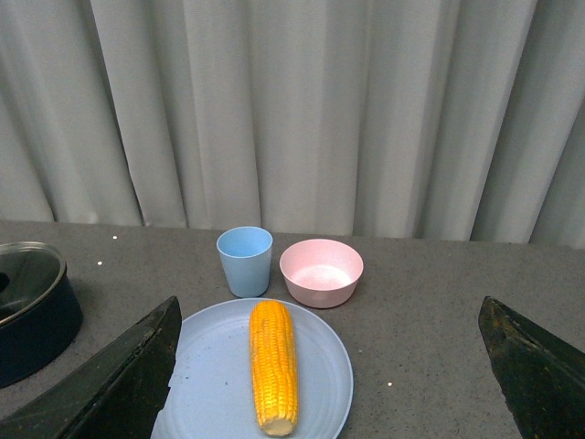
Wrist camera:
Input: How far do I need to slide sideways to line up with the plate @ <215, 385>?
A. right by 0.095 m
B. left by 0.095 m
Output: B
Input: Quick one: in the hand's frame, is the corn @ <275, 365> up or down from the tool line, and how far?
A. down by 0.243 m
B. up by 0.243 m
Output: A
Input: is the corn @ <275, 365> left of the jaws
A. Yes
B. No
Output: A
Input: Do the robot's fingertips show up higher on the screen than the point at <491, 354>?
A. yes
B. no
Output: A
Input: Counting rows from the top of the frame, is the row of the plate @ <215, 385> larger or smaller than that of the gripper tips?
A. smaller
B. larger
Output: B
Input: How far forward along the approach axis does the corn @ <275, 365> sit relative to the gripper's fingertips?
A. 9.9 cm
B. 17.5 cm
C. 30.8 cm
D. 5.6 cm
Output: B
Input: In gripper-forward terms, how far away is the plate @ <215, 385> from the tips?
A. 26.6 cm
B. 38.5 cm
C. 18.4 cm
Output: C
